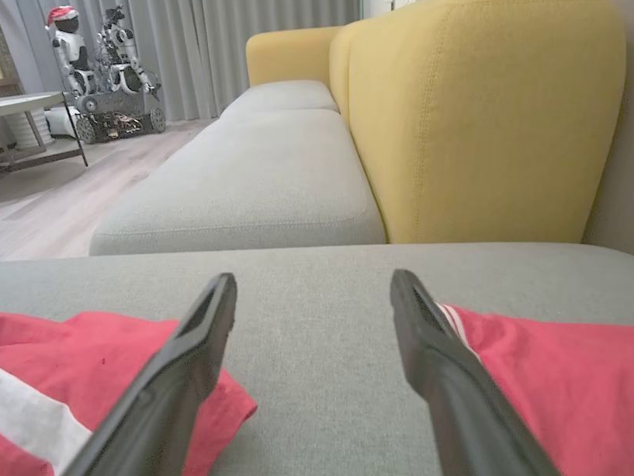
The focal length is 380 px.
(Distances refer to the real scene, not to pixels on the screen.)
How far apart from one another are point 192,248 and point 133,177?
67.46 inches

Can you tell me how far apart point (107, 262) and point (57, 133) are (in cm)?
353.4

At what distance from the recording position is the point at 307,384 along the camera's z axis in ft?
0.94

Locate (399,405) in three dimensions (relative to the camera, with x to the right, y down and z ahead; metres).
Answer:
(0.059, 0.120, 0.269)

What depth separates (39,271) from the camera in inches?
19.68

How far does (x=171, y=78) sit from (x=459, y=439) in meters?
4.07

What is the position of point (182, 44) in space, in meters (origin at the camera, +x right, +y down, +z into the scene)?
(-1.211, -1.741, 3.456)

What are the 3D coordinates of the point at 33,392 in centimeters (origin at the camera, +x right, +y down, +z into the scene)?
(-17.2, 9.4, 22.0)

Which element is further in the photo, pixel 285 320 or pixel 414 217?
pixel 414 217

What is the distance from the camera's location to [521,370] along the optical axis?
0.26 metres

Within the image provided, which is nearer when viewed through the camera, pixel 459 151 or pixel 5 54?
pixel 459 151

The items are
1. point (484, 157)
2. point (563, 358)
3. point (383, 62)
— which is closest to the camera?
point (563, 358)

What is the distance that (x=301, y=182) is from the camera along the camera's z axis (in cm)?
77.7

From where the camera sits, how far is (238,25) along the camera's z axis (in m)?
3.42

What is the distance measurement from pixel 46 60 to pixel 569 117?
429.7 cm

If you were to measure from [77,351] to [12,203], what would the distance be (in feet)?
7.10

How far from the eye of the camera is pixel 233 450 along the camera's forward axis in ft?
0.81

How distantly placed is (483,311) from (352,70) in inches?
46.99

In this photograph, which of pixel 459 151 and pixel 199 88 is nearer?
pixel 459 151

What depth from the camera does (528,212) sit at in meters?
0.60

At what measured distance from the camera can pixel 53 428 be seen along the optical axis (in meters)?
0.21

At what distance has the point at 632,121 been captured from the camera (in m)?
0.55

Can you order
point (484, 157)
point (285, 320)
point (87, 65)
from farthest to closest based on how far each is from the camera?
point (87, 65) > point (484, 157) > point (285, 320)
